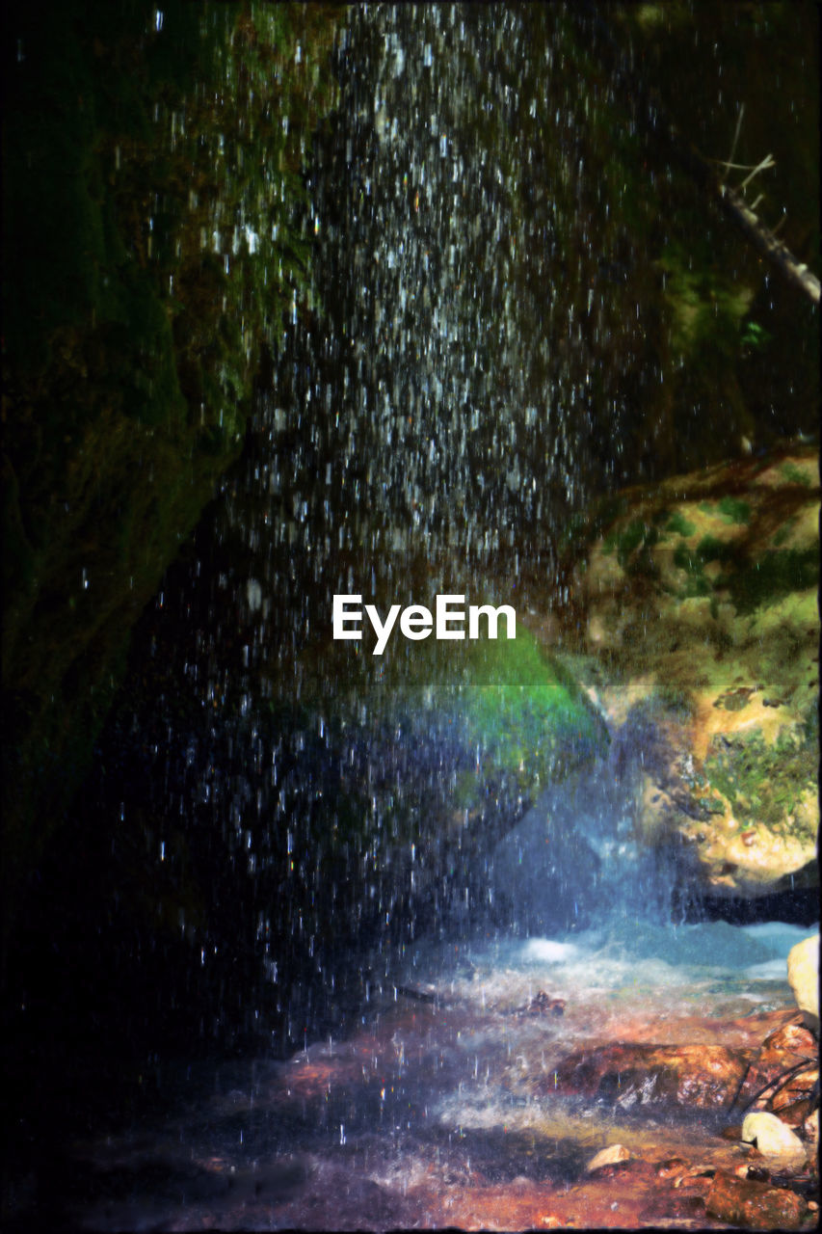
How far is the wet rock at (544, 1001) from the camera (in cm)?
554.7
